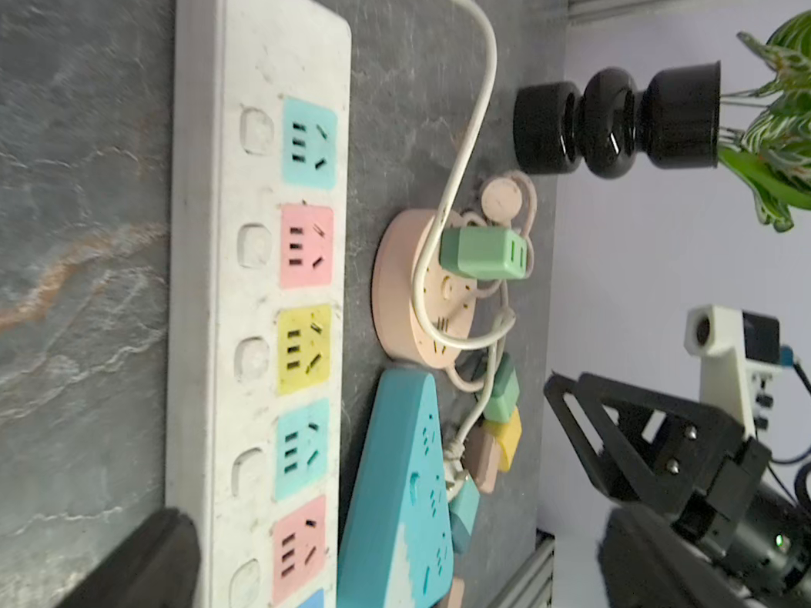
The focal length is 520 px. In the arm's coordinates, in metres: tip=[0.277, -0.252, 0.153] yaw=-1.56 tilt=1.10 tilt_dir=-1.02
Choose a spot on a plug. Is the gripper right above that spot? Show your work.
Plug: at (481, 254)
Spot straight below the gripper: (28, 415)
Error right in the image ≈ 0.221 m
Error up in the image ≈ 0.044 m
Image right, in the arm's axes = (cos(yaw), sin(yaw)) = (cos(-1.56), sin(-1.56)) = (0.011, -1.000)
Image up, in the arm's axes = (-sin(yaw), cos(yaw)) = (1.000, 0.011)
Move = error right · image right + error up · image up = 0.221 · (0.011, -1.000) + 0.044 · (1.000, 0.011) = (0.046, -0.221) m
Goal = tip + move = (0.277, -0.252) + (0.046, -0.221) = (0.323, -0.473) m
Distance to move = √(0.046² + (-0.221)²) = 0.226 m
Lined up (within 0.02 m)? 0.226 ≥ 0.02, so no
